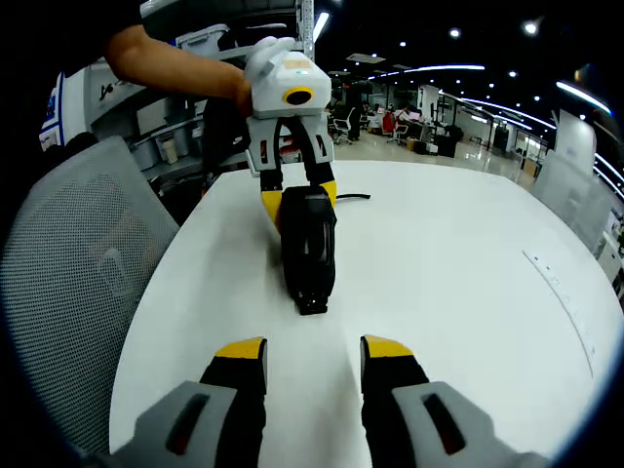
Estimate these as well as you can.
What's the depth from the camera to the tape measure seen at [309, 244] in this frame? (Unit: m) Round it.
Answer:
Around 0.16 m.
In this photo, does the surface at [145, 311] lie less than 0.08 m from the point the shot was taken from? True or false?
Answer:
false
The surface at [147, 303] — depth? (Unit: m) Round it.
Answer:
That's 0.17 m.
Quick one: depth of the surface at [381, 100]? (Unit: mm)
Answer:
Roughly 4626 mm from the viewpoint.
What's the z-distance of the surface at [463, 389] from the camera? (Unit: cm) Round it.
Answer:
10 cm.
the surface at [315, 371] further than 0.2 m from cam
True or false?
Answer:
false
